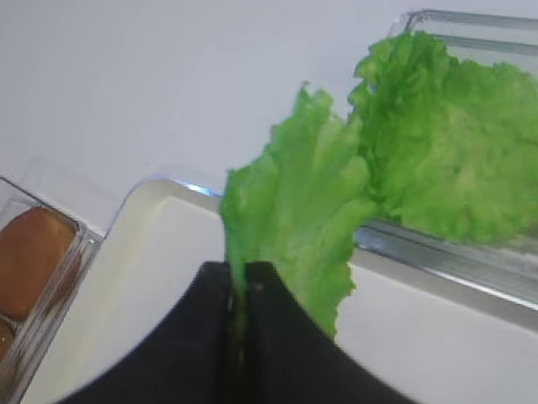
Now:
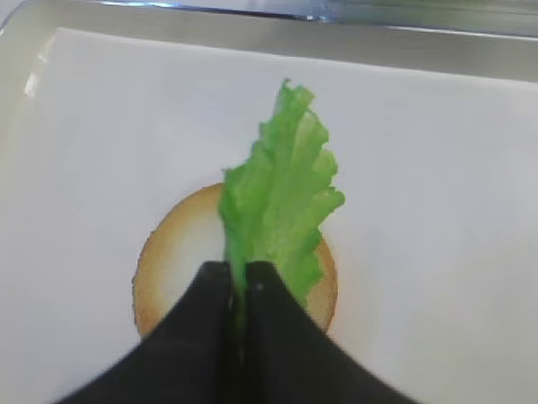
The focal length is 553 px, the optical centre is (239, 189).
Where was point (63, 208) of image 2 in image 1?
hidden
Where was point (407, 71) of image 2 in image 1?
[425, 293]
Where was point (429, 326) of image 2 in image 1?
out of view
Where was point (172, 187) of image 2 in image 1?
hidden
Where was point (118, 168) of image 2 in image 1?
hidden
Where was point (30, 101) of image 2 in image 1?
[140, 247]
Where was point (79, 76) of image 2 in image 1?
[178, 235]
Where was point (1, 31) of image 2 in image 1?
[128, 198]
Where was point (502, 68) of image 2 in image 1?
[495, 312]
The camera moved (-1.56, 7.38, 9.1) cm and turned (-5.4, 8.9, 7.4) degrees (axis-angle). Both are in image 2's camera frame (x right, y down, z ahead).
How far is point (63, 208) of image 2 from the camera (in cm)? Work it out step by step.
Match in image 1: hidden, so can't triangulate
Depth by eye ≈ 31.7 cm
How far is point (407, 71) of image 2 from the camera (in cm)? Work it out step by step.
Match in image 1: (425, 293)
Lens distortion: small
With the camera's turn undone = (425, 293) rotated by (5.4, -8.9, -7.4) degrees = (340, 219)
Disparity in y = 219 - 71 = 148 px
Pixels from centre = 219 - 189 = 30 px
Depth = (focal length × move down - pixels from centre × move ahead) / disparity = (553 × 7.38 - 30 × 9.1) / 148 = (4081.14 - 273) / 148 = 3808.14 / 148 = 25.7 cm
